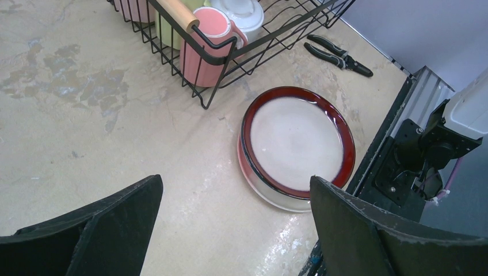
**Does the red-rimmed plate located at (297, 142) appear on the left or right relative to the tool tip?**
right

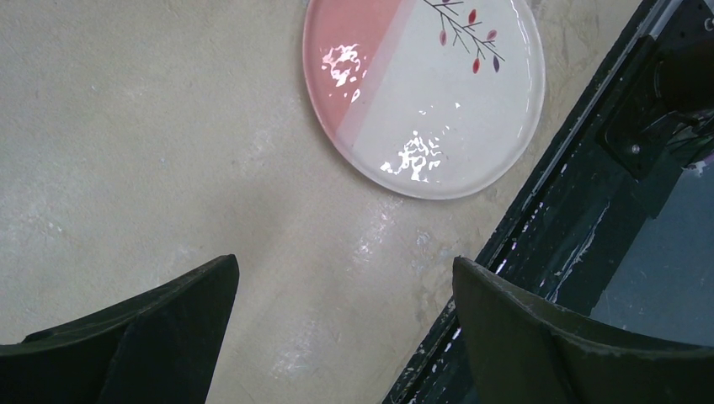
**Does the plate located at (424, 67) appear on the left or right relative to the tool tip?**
right

